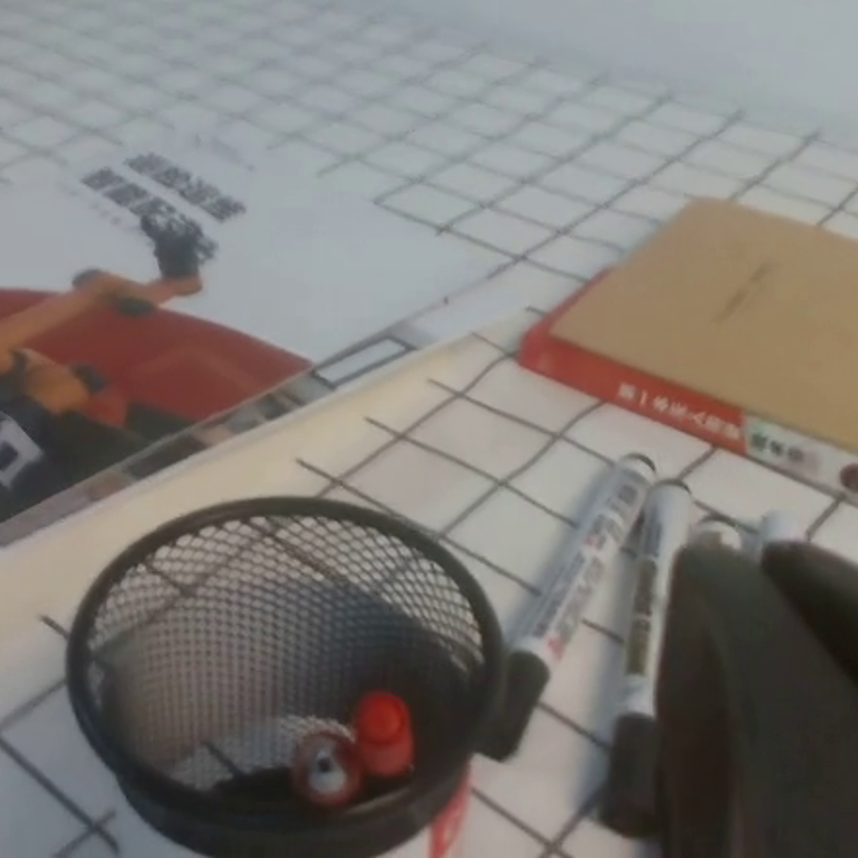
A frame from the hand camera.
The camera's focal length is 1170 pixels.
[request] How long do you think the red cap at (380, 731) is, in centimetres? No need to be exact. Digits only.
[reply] 2
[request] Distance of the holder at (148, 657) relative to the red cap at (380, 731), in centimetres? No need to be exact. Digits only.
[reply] 6
